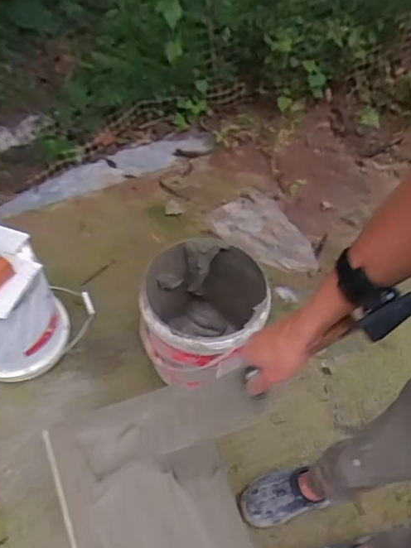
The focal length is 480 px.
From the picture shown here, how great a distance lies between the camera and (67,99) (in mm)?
1996

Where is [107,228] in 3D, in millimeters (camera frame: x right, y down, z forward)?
(-345, -148, 1703)

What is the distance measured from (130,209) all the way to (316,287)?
0.712 meters

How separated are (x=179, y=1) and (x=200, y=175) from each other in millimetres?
587

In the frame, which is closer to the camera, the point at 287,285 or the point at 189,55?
the point at 287,285

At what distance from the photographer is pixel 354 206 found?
186.5cm

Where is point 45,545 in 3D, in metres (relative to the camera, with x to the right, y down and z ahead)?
(-0.397, 0.674, 1.076)

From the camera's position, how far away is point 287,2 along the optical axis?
192.0 centimetres

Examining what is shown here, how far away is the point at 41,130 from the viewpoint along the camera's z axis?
2.001 metres

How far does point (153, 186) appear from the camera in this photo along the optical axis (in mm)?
1835

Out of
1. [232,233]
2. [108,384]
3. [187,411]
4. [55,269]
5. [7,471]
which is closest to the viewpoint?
[187,411]

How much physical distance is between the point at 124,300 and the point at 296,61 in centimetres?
114.2

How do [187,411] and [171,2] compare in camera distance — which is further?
[171,2]

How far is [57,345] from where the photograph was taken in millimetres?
1332

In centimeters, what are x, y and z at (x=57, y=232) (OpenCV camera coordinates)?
(-50.7, -13.1, 165.8)

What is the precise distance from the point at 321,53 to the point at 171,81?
1.903ft

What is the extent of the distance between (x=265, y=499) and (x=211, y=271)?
24.62 inches

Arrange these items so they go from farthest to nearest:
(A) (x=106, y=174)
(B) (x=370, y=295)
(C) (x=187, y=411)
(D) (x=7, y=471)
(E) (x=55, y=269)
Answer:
1. (A) (x=106, y=174)
2. (E) (x=55, y=269)
3. (D) (x=7, y=471)
4. (C) (x=187, y=411)
5. (B) (x=370, y=295)

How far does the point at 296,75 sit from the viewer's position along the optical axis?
6.673 ft

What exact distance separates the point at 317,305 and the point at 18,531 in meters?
1.007

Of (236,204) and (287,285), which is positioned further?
(236,204)

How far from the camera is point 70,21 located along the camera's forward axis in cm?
234.8

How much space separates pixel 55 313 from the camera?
130.1 cm
